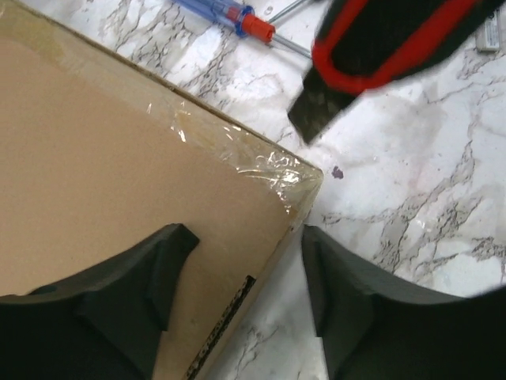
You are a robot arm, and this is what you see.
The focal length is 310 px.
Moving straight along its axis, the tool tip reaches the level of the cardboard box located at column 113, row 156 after 4.1 cm.
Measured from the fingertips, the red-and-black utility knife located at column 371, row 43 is 9.8 cm away.
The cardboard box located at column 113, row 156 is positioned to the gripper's left.
